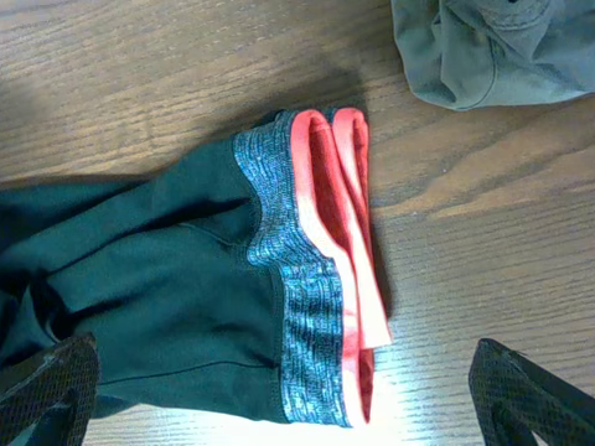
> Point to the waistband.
(x=308, y=248)
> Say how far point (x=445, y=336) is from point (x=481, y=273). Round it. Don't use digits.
Four centimetres
